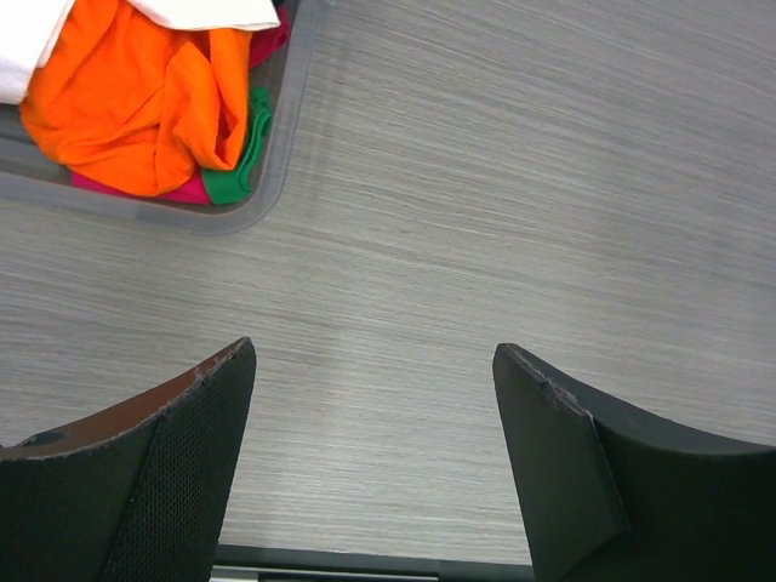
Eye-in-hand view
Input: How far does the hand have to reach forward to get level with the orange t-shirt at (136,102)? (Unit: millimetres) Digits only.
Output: 198
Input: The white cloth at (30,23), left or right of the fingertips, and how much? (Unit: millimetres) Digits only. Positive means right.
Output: -186
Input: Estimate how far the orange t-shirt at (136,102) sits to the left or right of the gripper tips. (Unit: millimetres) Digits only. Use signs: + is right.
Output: -152
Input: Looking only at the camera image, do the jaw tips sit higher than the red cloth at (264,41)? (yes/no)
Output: no
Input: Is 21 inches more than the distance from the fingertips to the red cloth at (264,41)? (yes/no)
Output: yes
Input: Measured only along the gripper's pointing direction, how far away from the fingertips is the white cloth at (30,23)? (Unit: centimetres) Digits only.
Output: 19.2
